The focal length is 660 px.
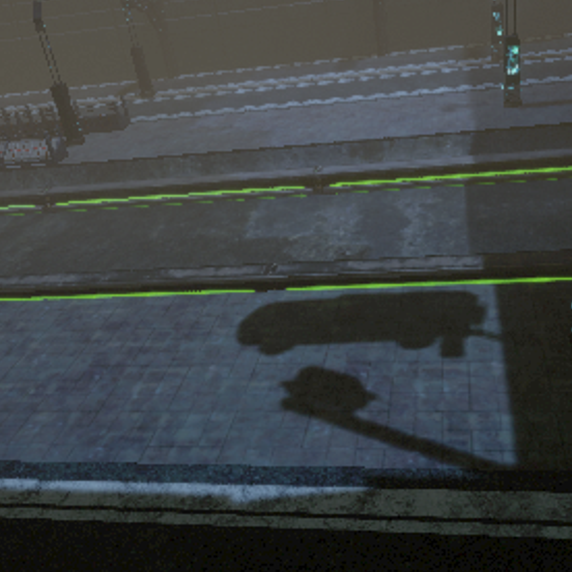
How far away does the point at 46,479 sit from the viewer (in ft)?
34.6

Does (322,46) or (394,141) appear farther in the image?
(322,46)

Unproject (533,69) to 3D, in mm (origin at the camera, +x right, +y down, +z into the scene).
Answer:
(10612, -9270, 27157)

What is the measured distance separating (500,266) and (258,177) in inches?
391

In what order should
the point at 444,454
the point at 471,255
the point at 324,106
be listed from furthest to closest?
the point at 324,106 → the point at 471,255 → the point at 444,454

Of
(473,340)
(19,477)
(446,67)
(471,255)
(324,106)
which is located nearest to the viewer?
(19,477)

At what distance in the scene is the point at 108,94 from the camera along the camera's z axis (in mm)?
36188

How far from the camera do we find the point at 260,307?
546 inches

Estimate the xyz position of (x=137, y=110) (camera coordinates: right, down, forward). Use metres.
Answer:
(-6.97, -8.39, 31.59)

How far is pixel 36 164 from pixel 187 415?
1803 cm

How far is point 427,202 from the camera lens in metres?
19.7

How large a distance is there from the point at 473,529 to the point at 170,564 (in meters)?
3.84

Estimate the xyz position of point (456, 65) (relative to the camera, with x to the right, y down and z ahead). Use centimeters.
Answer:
(800, -1030, 2982)

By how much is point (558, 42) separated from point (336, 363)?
2636 cm

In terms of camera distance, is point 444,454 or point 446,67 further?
point 446,67

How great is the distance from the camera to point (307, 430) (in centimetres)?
1044

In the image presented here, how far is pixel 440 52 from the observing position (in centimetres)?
3282

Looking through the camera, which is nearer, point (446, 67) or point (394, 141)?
point (394, 141)

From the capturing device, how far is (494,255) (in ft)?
48.6

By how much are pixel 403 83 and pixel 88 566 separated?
2435cm

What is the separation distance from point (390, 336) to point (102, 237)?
12.3 m

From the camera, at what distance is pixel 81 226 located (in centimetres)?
2256

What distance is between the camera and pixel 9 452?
11.3 m
